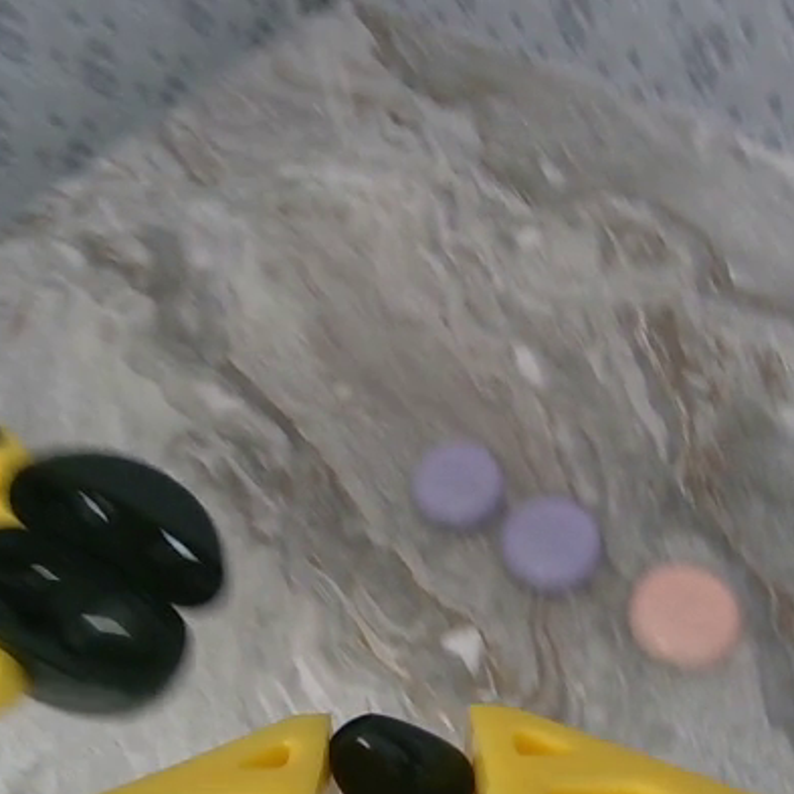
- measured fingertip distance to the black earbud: 1.1cm
